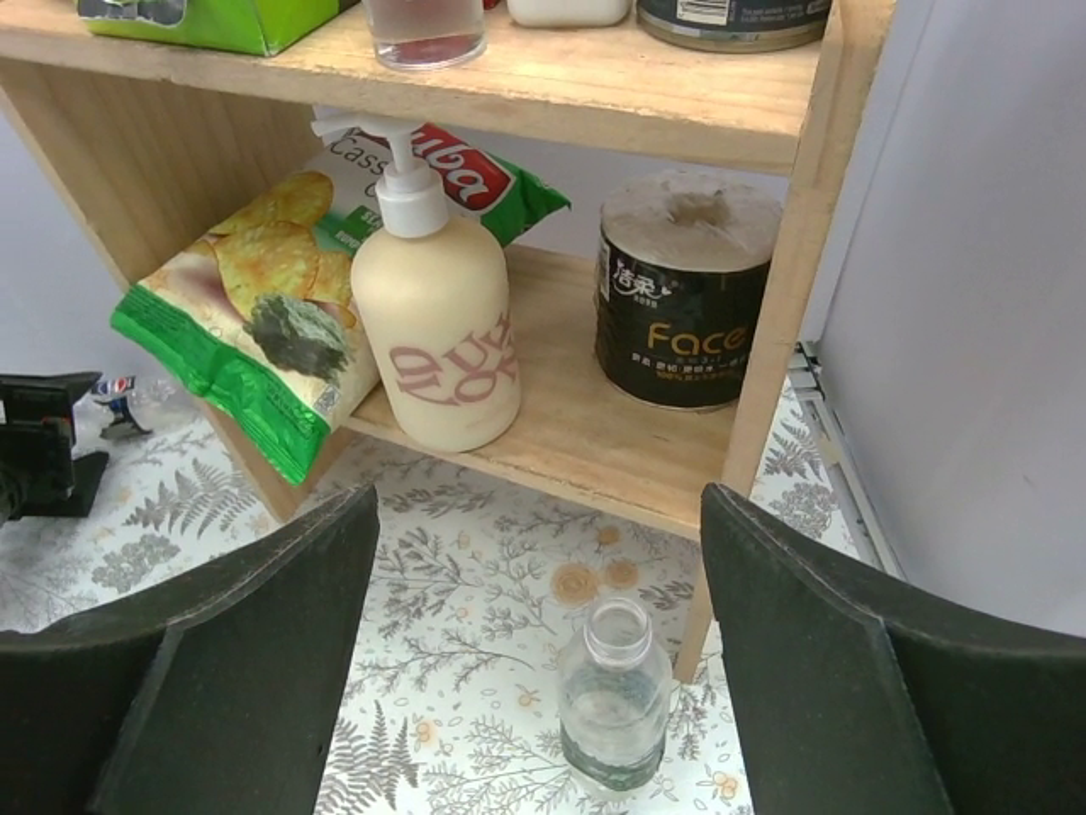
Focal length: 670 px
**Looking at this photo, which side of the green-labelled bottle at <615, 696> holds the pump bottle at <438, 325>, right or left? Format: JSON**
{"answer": "left"}

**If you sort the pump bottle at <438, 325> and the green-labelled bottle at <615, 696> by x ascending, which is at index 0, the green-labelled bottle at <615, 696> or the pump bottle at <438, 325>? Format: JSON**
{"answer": "the pump bottle"}

